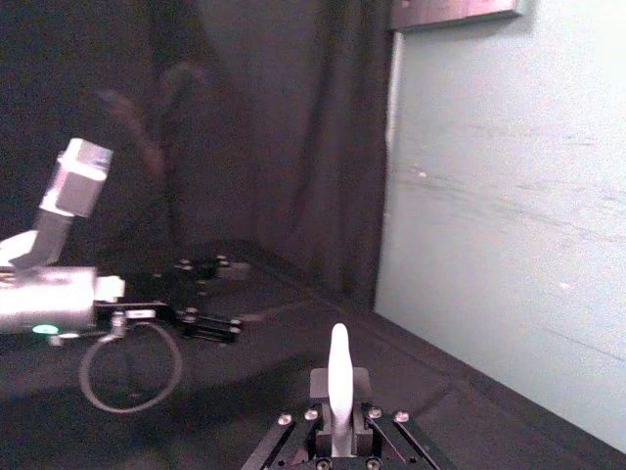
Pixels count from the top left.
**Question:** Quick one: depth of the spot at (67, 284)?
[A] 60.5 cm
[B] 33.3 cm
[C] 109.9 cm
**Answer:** B

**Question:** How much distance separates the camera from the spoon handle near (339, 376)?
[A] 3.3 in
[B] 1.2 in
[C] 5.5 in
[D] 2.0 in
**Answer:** C

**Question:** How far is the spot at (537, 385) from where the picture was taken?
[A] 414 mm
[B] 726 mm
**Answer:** B

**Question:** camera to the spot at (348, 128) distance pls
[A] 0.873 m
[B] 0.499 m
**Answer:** A

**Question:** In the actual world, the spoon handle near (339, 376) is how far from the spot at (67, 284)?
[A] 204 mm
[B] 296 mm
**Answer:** B

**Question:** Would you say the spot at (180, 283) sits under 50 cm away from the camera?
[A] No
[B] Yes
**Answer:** B

